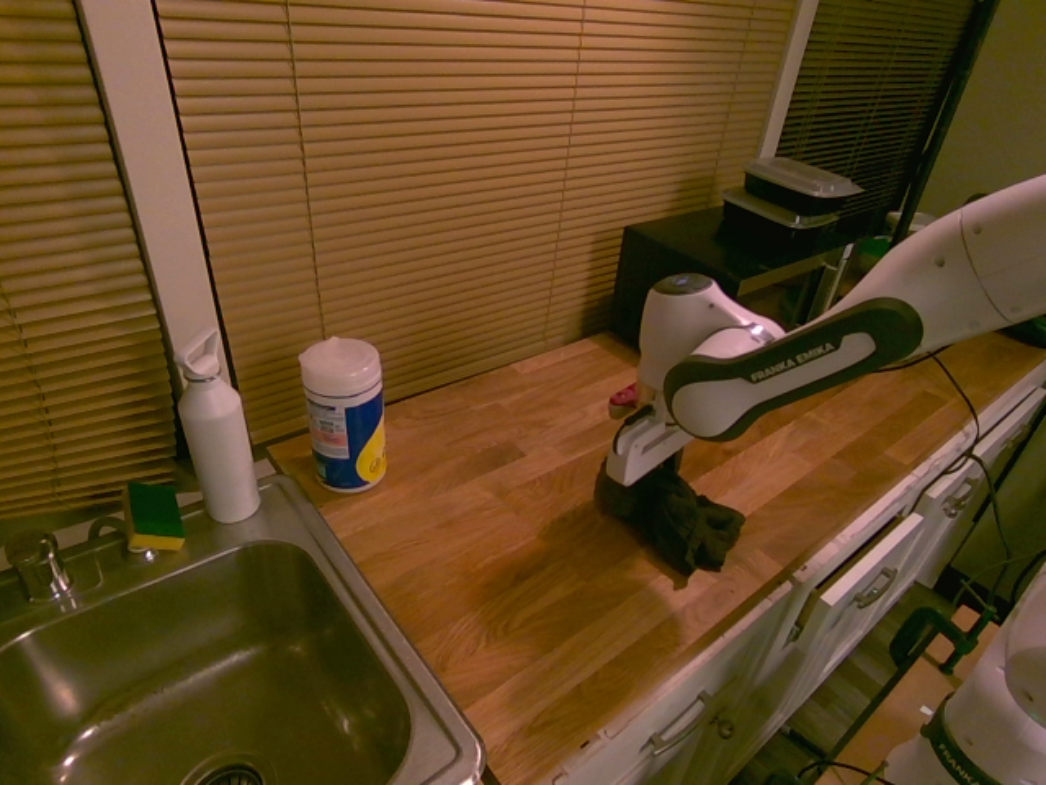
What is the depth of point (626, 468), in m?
0.83
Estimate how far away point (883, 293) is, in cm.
56.5
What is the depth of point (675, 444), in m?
0.89
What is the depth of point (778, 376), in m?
0.63
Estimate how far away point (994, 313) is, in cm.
53.9
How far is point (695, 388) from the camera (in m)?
0.68
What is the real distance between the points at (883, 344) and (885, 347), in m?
0.003
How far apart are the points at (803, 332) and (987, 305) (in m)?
0.14
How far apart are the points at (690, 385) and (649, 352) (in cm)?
12.9
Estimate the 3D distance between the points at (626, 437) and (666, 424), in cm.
6.1
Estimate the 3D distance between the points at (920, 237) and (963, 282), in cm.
5.7
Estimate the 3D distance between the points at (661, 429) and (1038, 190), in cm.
45.3
